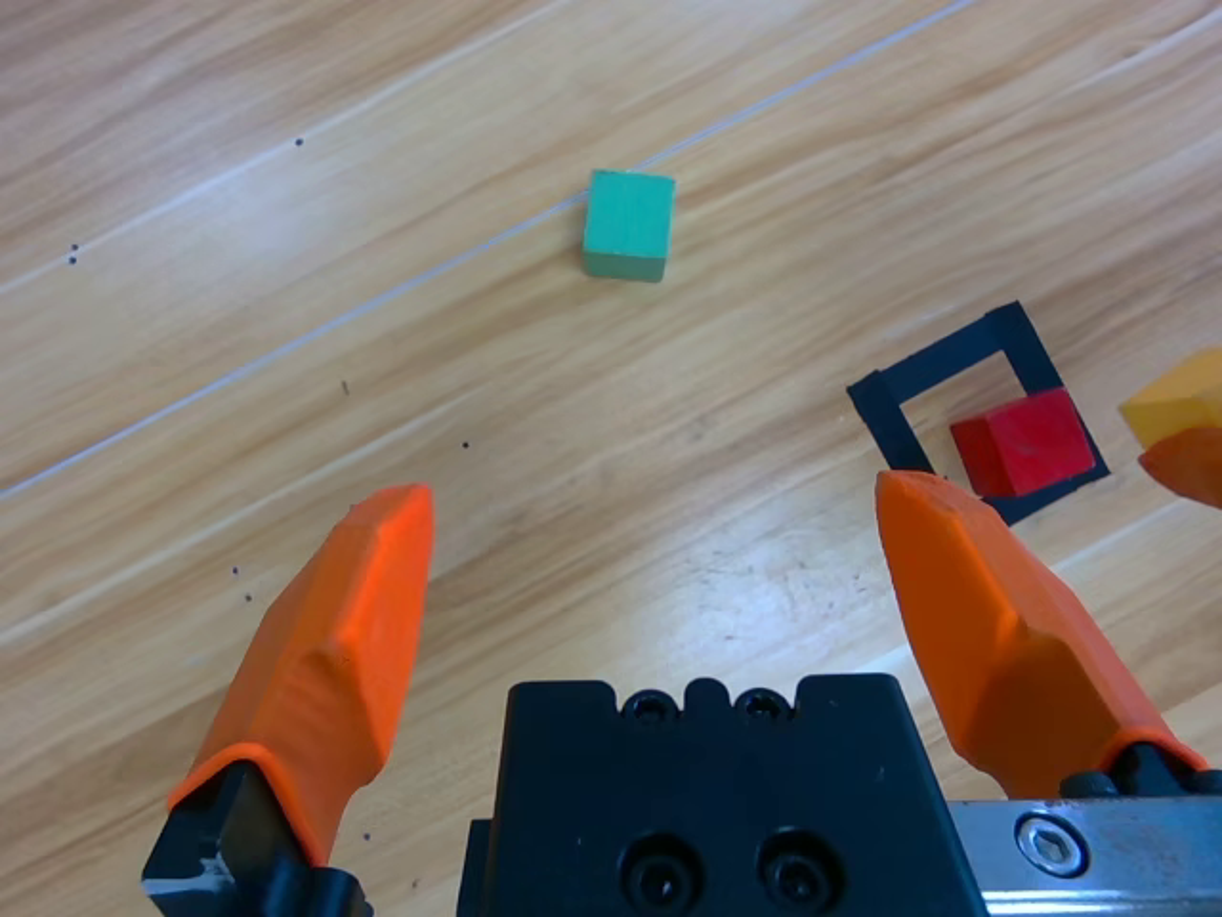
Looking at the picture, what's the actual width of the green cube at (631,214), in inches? around 1.5 in
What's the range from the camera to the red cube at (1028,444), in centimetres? around 34.6 cm
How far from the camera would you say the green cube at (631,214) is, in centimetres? around 35.3 cm
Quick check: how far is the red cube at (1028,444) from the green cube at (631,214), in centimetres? around 21.4 cm
